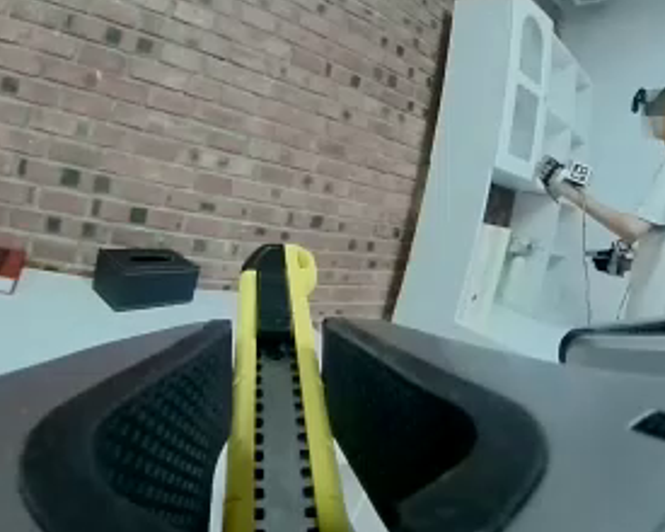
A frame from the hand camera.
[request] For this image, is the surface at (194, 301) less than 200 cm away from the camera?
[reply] yes
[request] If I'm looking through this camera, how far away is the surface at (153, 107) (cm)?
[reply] 72.0 cm
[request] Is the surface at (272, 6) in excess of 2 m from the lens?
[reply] no
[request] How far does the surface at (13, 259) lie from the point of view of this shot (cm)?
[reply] 59.5 cm
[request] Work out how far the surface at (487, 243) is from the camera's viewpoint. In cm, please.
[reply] 116.5 cm
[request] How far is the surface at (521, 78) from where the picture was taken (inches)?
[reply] 42.7 in
